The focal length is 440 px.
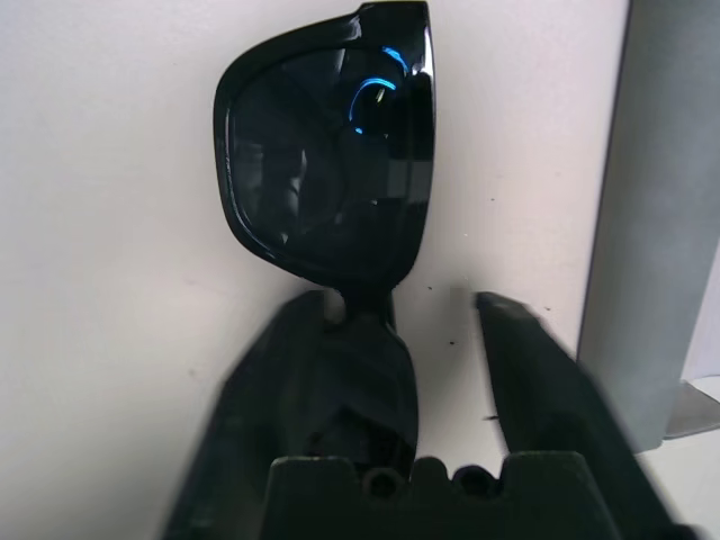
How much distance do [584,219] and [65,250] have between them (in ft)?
0.498

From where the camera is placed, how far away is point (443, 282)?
0.142 meters

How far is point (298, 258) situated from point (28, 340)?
0.258 feet

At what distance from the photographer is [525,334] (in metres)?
0.100

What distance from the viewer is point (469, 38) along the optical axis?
113 millimetres

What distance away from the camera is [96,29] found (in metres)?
0.095

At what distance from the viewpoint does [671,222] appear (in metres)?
0.127

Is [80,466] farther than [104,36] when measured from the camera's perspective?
Yes

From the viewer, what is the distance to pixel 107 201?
110 millimetres

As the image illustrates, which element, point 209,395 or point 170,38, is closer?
point 170,38

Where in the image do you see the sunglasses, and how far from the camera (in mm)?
(327, 147), 105 mm

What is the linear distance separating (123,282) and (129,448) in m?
0.060

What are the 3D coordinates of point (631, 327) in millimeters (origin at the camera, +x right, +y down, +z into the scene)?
(90, 19, 144)

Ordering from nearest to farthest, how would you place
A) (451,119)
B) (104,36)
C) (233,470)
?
(233,470) < (104,36) < (451,119)

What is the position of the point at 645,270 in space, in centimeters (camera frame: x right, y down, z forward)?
(8.9, 0.1, 13.6)

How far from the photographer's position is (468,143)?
0.408 feet

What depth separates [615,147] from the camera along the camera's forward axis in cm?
13.3

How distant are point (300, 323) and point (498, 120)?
0.255 feet
